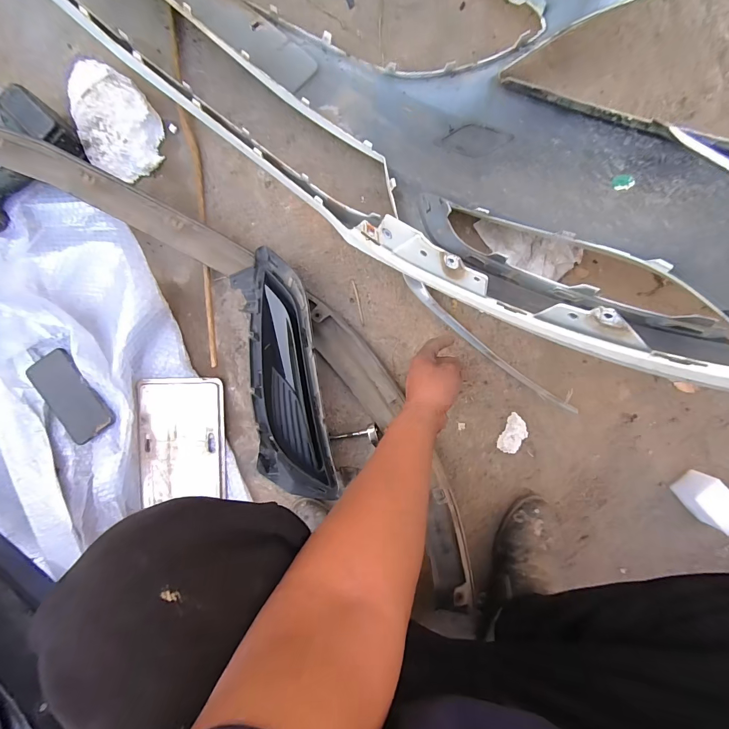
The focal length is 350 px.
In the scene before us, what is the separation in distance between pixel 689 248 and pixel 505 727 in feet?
1.787

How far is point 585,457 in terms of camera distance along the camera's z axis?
595 mm

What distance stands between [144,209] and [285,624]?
0.612 meters

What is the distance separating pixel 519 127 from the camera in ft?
1.867

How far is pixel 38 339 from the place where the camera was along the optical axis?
60.8cm

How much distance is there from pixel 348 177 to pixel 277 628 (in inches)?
25.06

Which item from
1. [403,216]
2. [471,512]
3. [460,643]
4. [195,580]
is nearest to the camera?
[195,580]

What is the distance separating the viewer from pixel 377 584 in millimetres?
256

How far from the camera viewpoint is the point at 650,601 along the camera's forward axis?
0.313 m

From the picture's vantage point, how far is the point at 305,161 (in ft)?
2.039

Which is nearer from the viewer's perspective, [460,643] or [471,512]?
[460,643]

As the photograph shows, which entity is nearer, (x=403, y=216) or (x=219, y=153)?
(x=403, y=216)

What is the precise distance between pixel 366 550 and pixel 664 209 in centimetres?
58.4

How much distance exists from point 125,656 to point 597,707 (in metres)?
0.317

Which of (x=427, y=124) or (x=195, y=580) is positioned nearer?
(x=195, y=580)

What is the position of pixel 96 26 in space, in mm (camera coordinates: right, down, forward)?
(-410, -517, 540)

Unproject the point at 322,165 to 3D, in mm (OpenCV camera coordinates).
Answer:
(-75, -352, 622)

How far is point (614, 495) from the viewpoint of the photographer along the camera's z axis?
0.595 metres

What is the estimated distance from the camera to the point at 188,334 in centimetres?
62.5

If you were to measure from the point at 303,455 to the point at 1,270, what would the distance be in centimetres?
61.3

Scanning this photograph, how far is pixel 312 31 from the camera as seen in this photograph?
0.610 m

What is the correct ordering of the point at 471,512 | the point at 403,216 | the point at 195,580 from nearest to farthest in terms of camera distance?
the point at 195,580, the point at 403,216, the point at 471,512

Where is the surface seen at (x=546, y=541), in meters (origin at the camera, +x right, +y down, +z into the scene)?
(0.288, 0.281, 0.558)
